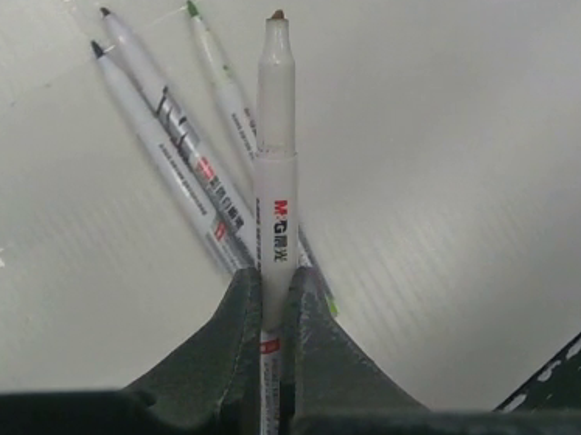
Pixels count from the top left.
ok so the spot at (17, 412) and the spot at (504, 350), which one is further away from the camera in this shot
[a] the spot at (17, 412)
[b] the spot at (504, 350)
[b]
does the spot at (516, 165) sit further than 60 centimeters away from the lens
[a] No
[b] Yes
[a]
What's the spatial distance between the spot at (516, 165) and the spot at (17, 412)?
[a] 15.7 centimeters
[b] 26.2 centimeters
[b]
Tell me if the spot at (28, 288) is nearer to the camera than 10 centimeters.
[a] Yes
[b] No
[b]
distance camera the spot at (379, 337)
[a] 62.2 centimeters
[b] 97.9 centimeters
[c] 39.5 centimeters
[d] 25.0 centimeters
[d]
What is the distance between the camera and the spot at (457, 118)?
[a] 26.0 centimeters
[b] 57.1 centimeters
[a]
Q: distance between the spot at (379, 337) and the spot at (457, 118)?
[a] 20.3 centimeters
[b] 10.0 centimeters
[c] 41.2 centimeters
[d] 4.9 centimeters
[b]
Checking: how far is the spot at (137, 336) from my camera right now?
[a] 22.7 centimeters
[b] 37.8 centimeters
[a]
